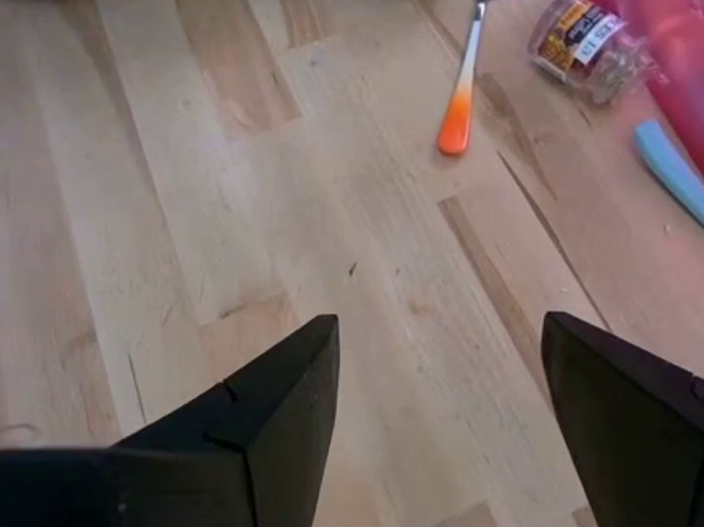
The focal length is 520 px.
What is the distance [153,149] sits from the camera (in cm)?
29.6

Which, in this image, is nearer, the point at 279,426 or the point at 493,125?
the point at 279,426

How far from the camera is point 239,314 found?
257 mm

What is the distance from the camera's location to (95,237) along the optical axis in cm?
27.9

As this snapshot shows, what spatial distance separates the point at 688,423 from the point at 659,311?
0.205m

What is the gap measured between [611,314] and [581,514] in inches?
3.56

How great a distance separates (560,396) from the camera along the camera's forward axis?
0.105 metres

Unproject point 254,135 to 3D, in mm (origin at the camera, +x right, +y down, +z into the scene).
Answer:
(-53, -71, 294)

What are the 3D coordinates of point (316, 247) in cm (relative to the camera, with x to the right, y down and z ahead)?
(-1.7, -0.8, 26.7)

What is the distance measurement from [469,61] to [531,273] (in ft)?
0.436

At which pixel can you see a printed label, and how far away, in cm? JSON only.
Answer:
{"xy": [586, 40], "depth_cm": 25.4}

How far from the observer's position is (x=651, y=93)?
0.920ft

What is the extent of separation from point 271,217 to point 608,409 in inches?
8.44

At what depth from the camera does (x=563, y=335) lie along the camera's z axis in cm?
10.2

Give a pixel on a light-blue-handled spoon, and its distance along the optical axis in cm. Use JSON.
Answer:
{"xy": [703, 205], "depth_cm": 24.5}

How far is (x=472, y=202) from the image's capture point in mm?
268

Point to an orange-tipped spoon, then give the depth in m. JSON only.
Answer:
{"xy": [469, 68], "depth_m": 0.295}

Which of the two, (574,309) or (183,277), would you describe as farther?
(183,277)

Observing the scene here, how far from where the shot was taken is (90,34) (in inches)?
13.02
